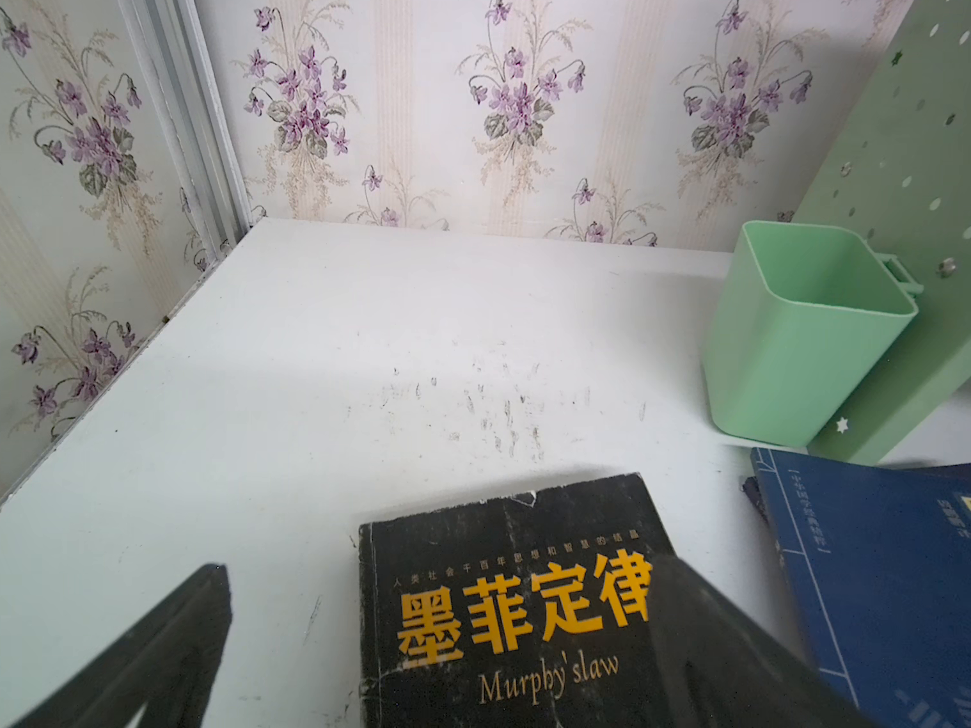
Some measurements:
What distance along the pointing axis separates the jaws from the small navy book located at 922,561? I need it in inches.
2.7
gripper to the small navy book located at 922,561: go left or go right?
right
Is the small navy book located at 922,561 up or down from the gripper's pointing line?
down
